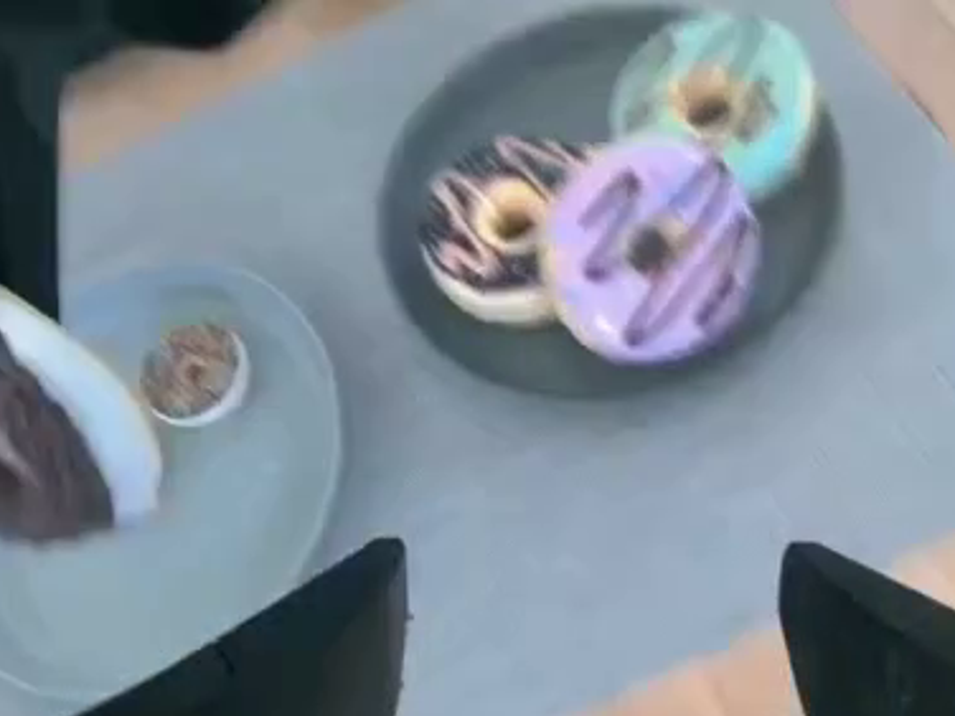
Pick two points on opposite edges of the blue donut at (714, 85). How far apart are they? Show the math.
True span: about 8.2 cm
Edge pixels: (638, 52), (813, 133)
Span in the image = sqrt((813 - 638)^2 + (133 - 52)^2) = 193 px
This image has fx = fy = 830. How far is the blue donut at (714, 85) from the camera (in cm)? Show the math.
Depth = focal length * true span / span in the image = 830 * 8.2 / 193 = 35.3 cm
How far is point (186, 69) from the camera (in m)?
0.447
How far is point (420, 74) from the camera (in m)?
0.413
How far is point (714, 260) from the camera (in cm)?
30.7
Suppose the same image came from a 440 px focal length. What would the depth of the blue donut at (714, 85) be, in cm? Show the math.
Depth = focal length * true span / span in the image = 440 * 8.2 / 193 = 18.7 cm
